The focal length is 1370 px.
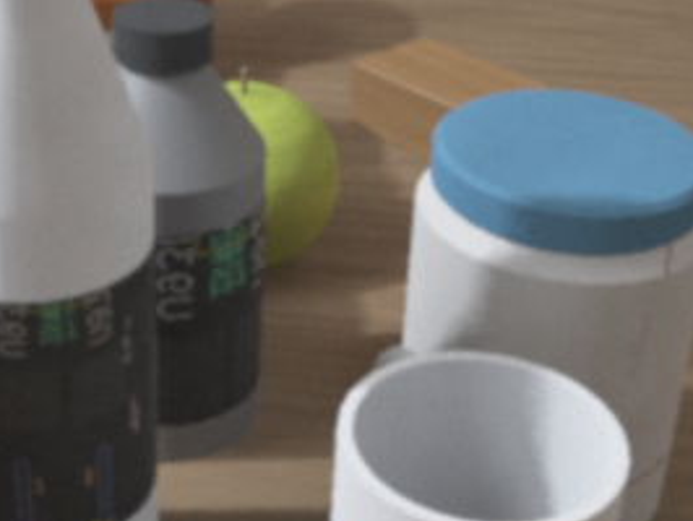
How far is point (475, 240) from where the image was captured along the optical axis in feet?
1.221

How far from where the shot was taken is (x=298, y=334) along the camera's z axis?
513 millimetres

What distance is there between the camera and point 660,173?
375 millimetres

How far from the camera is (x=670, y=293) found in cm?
37.3

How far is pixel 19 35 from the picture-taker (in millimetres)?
293

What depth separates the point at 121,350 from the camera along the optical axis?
1.096 feet

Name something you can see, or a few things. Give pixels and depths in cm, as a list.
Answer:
- jar [569, 256]: 36.4 cm

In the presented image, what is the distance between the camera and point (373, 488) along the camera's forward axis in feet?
0.996
